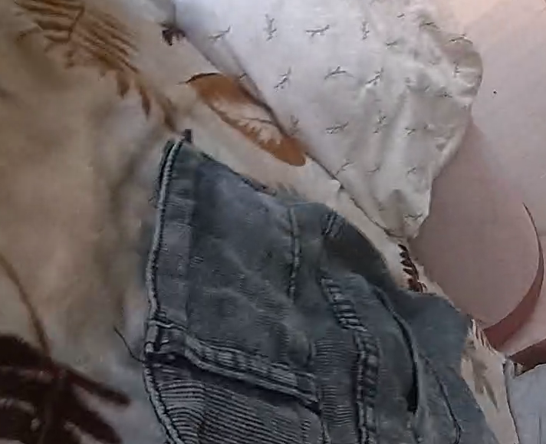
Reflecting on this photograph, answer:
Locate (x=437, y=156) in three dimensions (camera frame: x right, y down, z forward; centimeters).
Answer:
(22.1, -9.5, 60.6)

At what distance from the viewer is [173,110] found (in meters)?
0.32

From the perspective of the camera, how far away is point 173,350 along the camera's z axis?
14.0cm

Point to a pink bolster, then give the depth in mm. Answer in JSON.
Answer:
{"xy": [483, 224], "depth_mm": 709}

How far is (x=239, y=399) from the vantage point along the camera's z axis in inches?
5.52

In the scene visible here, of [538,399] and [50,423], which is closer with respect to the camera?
[50,423]

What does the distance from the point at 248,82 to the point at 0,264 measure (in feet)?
1.19

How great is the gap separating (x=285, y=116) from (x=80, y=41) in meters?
0.24

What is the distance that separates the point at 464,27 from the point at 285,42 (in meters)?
0.54

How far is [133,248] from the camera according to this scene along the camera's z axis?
0.20 meters

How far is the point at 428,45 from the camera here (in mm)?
569

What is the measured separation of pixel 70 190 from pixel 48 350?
2.99 inches

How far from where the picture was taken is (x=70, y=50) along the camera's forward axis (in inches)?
10.13

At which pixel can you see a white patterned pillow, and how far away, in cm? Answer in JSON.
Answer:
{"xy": [336, 39], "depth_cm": 46.4}

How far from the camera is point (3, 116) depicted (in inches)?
7.04

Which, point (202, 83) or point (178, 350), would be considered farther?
point (202, 83)

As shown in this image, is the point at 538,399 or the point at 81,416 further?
the point at 538,399

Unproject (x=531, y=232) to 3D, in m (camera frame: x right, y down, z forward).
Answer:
(0.496, -0.009, 0.808)

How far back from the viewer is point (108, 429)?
13.5 centimetres
